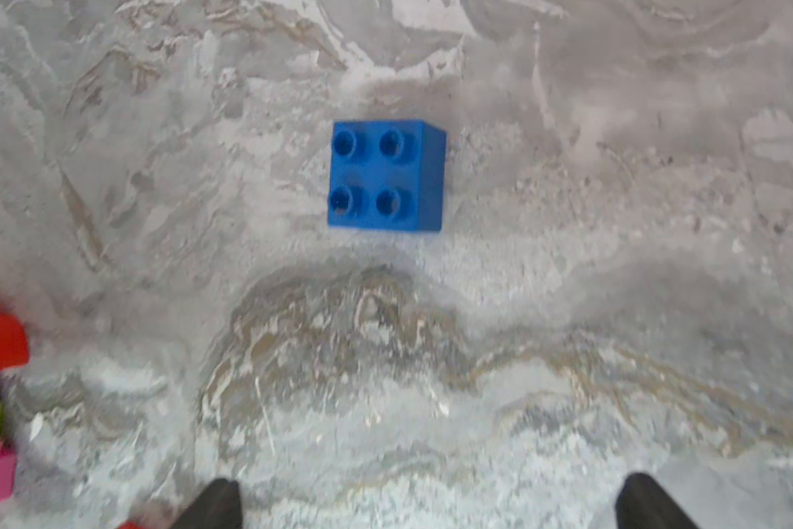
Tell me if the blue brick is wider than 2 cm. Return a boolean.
True
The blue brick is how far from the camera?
Approximately 16.8 cm.
